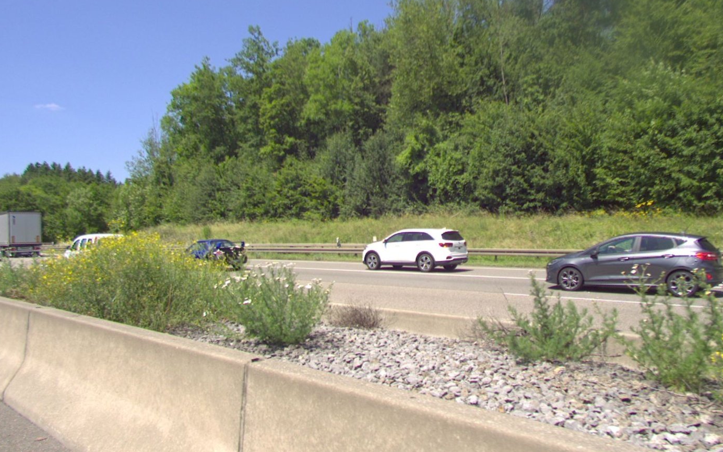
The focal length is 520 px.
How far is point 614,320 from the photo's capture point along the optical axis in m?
8.52

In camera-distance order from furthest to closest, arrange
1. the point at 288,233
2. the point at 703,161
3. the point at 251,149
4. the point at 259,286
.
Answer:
the point at 251,149 > the point at 288,233 > the point at 703,161 > the point at 259,286

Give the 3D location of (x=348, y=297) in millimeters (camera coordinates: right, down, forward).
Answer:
(-318, 1728, 12987)

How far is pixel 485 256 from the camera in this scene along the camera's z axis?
1873cm

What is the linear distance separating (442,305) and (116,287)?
23.8 feet

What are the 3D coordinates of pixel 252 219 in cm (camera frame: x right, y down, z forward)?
(-979, -54, 4710)

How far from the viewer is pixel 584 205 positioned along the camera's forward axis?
28.6 m

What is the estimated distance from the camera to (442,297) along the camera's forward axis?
40.9 ft

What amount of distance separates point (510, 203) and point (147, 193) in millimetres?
45636

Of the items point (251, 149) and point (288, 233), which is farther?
point (251, 149)

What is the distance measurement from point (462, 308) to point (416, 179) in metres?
25.8

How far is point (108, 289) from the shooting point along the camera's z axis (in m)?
5.15

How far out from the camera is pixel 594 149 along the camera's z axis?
27.4 m

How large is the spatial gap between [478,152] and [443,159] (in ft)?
9.21

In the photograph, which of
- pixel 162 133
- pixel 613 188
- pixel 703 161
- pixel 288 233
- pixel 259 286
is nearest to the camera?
pixel 259 286

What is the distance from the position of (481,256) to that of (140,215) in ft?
173

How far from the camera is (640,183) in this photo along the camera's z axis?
2604 centimetres

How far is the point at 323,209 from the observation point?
39759mm

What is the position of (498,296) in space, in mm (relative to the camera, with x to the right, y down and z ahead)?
(3262, 1624, 12330)

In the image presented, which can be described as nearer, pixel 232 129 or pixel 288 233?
pixel 288 233

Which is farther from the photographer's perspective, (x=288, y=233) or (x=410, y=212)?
(x=288, y=233)

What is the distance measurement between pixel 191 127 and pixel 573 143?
51.6m

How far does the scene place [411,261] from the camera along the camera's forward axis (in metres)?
20.7
